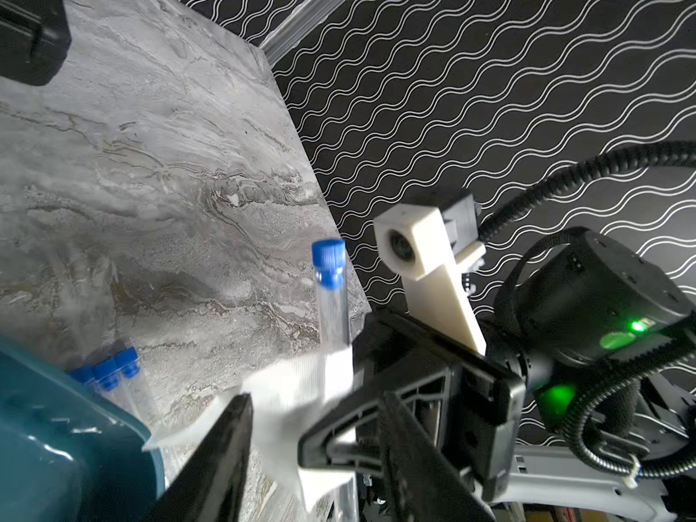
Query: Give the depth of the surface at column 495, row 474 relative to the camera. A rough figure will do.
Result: 17 centimeters
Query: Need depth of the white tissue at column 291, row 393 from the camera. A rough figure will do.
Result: 14 centimeters
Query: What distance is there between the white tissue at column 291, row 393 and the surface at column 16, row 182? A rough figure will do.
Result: 25 centimeters
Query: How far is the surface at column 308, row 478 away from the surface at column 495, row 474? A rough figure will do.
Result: 10 centimeters
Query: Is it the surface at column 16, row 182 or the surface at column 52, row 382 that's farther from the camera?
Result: The surface at column 16, row 182
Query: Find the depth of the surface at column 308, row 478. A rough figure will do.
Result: 15 centimeters
